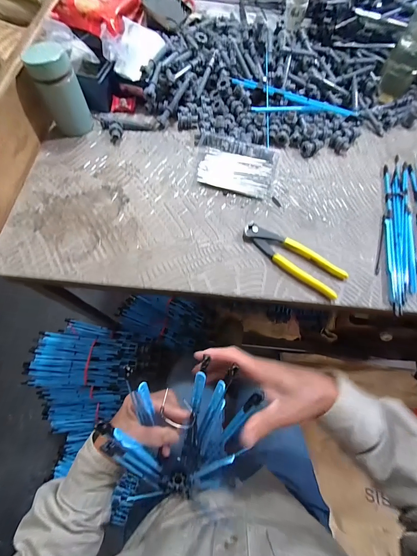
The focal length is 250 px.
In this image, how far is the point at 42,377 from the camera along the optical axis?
67.4 cm

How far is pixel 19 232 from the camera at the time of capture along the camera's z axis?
1.253ft

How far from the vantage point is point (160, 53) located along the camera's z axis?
46.5cm

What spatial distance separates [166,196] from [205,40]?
332 millimetres

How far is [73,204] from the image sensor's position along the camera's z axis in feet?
1.344

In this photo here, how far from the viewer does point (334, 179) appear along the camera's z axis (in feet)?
1.495

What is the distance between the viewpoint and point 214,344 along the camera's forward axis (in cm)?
88.6

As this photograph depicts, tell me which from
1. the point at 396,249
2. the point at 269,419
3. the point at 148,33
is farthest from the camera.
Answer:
the point at 148,33

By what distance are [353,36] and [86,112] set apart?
1.795 feet

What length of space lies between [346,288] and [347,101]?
393mm

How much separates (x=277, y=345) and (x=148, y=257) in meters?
0.777

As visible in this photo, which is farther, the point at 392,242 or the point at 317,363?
the point at 317,363

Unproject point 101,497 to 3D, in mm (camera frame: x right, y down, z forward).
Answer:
(-125, 258, 295)

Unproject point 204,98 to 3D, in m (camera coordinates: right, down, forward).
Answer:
(-0.008, -0.352, 0.492)

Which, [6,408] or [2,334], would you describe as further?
[2,334]

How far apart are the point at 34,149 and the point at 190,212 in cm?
30.0

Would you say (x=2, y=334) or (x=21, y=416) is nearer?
(x=21, y=416)

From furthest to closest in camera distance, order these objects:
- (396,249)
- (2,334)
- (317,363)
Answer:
(2,334) → (317,363) → (396,249)

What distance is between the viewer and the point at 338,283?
378mm

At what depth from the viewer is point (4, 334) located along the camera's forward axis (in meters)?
1.054

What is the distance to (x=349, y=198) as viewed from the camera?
17.40 inches

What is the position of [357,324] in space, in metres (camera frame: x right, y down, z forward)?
(0.535, 0.168, 0.899)

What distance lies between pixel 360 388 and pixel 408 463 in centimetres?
69.2
